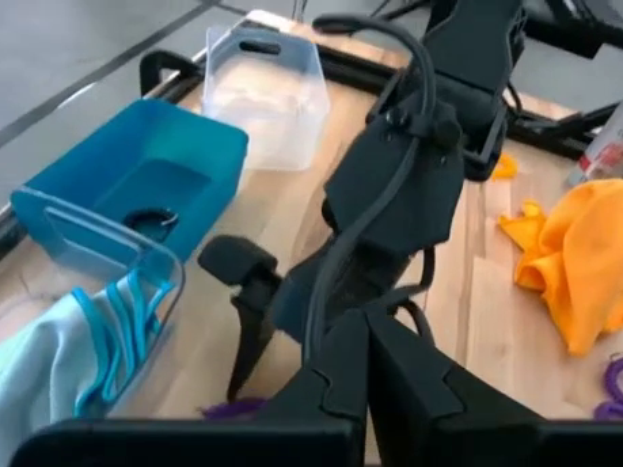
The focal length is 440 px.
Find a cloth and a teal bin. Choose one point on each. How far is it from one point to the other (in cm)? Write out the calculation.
Cloth: pixel (585, 245), depth ~ 41.6 cm
Teal bin: pixel (136, 190), depth ~ 44.6 cm
Offset across the image ~ 44.3 cm
Depth offset = 44.6 - 41.6 = 3.0 cm
Straight-line distance = sqrt(offset across the image**2 + depth offset**2) = sqrt(44.3**2 + 3.0**2) = 44.4 cm
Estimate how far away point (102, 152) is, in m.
0.417
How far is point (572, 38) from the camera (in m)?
0.939
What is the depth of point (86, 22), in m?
2.405
